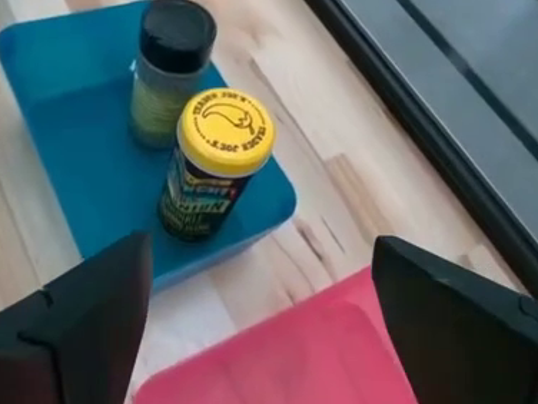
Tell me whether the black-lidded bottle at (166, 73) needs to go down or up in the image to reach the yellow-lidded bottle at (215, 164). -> Down
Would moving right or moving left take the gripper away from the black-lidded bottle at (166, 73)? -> Right
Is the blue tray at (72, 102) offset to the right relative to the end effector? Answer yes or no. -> No
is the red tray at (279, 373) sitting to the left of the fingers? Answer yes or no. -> No
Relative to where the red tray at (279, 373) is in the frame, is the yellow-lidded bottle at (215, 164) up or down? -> Up
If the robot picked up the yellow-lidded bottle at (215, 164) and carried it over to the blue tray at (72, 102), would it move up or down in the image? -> Up
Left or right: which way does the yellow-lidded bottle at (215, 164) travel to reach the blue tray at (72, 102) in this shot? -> Left
